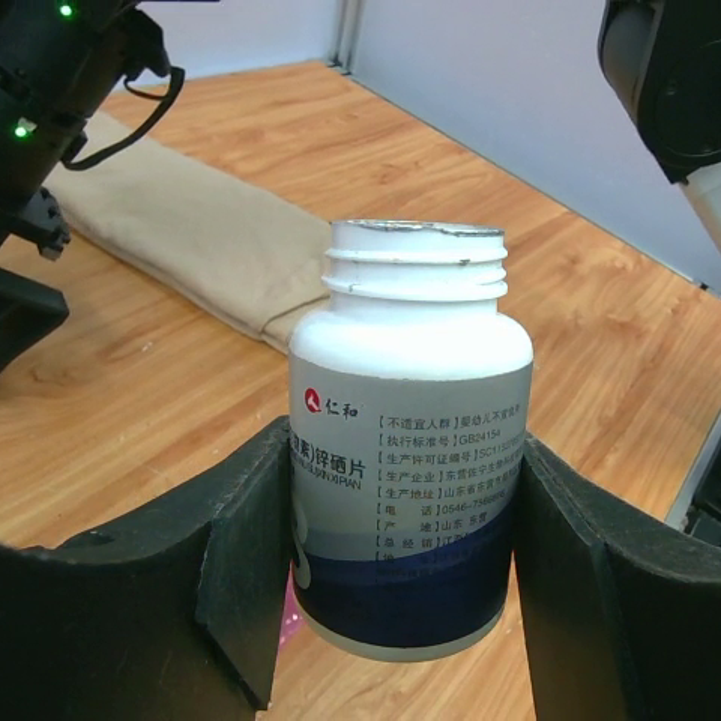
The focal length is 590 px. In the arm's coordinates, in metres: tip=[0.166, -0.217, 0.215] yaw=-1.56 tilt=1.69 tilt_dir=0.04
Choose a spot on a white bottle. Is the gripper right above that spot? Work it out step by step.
White bottle: pixel (410, 377)
Where the gripper would land: (405, 438)
Offset right in the image ≈ -0.009 m
Offset up in the image ≈ -0.025 m (as if seen from straight overhead; perspective puts the point's pixel above the landing spot)
Image right, in the arm's axes = (cos(yaw), sin(yaw)) = (cos(-1.56), sin(-1.56)) = (0.011, -1.000)
Image up, in the arm's axes = (-sin(yaw), cos(yaw)) = (1.000, 0.011)
Move = offset right × image right + offset up × image up = -0.009 × (0.011, -1.000) + (-0.025) × (1.000, 0.011) = (-0.025, 0.009) m
New position = tip + move = (0.166, -0.217) + (-0.025, 0.009) = (0.141, -0.208) m
Distance to move = √((-0.025)² + 0.009²) = 0.027 m
Lined up (within 0.02 m)? 0.027 ≥ 0.02, so no
